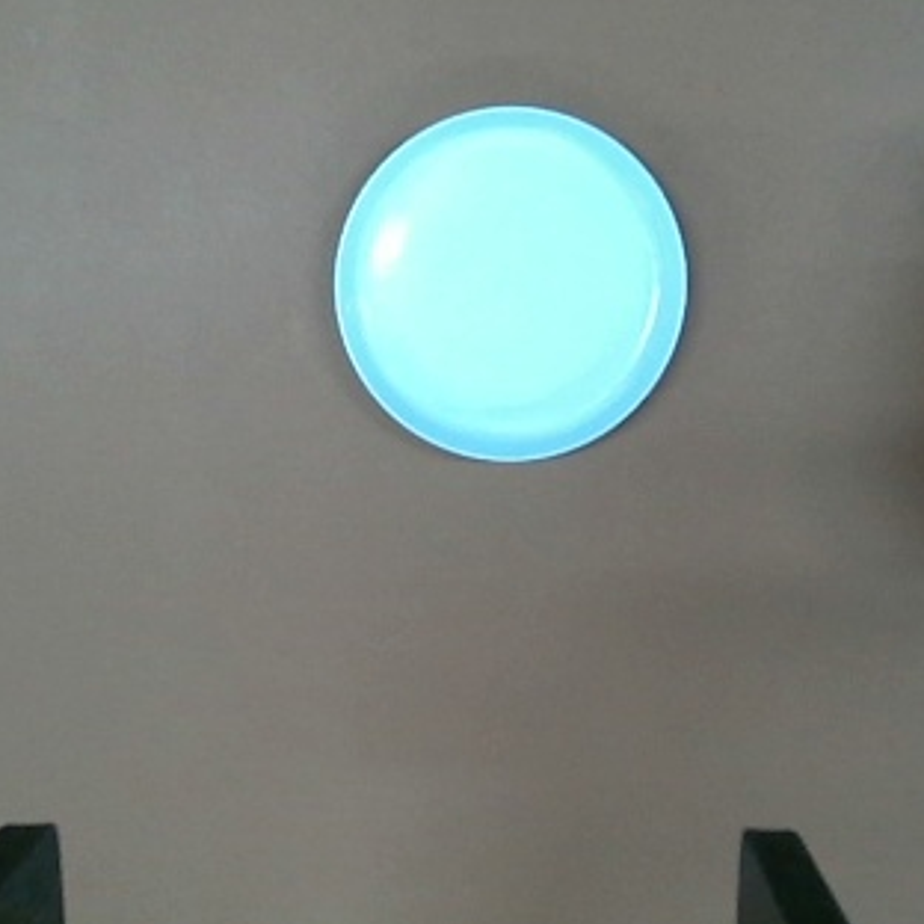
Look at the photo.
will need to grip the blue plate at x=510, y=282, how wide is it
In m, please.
Something like 0.189 metres.
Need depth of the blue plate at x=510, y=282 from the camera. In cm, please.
It's roughly 61.9 centimetres from the lens.
